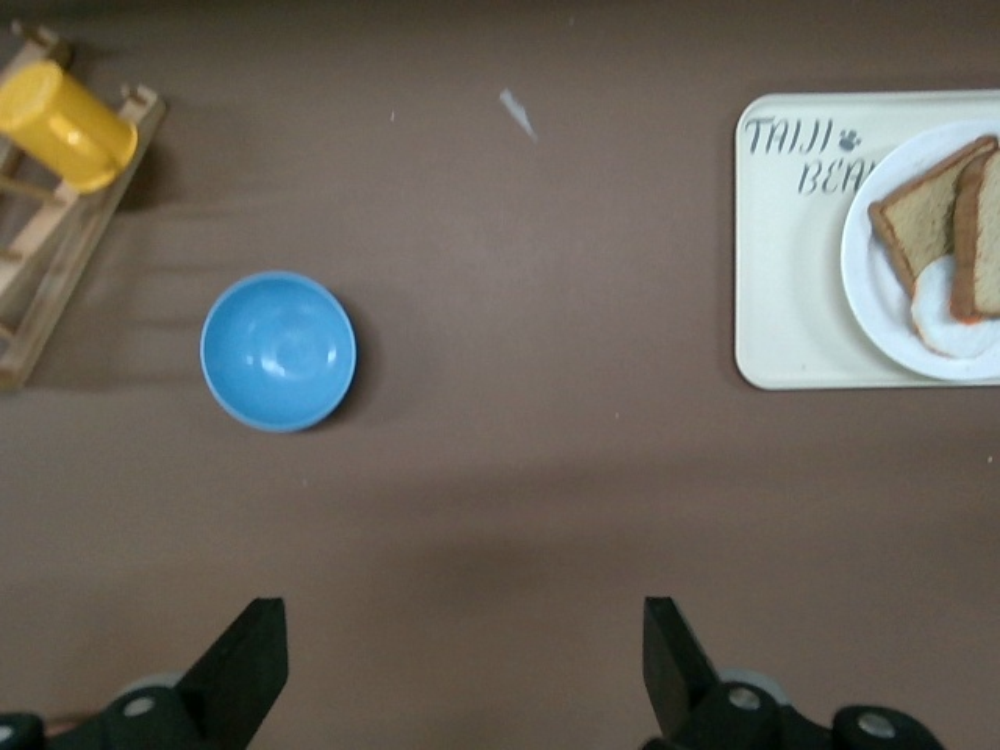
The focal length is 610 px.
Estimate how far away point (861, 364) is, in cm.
55.7
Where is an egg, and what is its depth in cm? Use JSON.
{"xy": [949, 336], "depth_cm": 53.4}
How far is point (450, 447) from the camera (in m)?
0.57
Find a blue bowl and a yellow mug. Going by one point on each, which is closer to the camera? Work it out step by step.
Blue bowl: at (278, 350), depth: about 55.5 cm
Yellow mug: at (53, 117), depth: about 45.4 cm
Compare the depths: 45.4 < 55.5
Closer to the camera: yellow mug
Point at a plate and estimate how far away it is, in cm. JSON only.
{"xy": [880, 303], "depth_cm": 55.5}
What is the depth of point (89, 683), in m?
0.59
